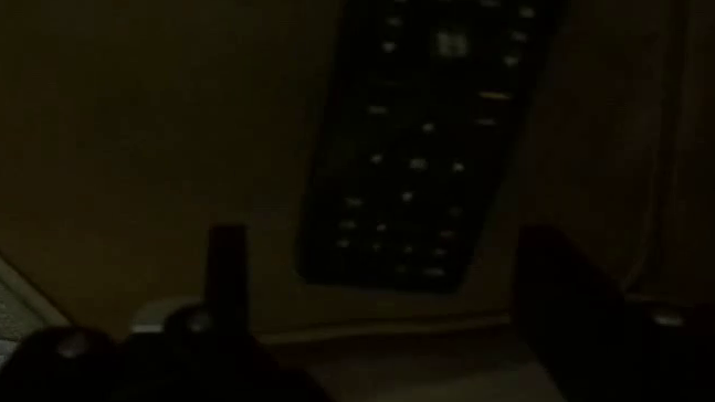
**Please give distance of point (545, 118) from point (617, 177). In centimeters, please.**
Estimated: 4.3 cm.

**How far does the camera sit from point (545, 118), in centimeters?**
Depth: 30.2 cm.

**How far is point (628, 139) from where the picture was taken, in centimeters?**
About 31.6 cm from the camera.

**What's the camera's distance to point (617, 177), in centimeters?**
Looks like 32.5 cm.

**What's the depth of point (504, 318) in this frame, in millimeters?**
Estimated at 347 mm.

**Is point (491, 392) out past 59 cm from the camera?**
no

